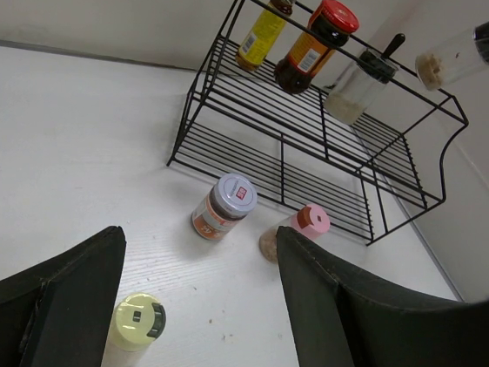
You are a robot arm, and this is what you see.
The gap between the jaw tips and the yellow-capped bottle at (254, 49) is about 17 in.
The axial distance from the jaws to the red-capped jar at (333, 21) is 16 in.
The red-capped jar at (333, 21) is positioned to the gripper's right.
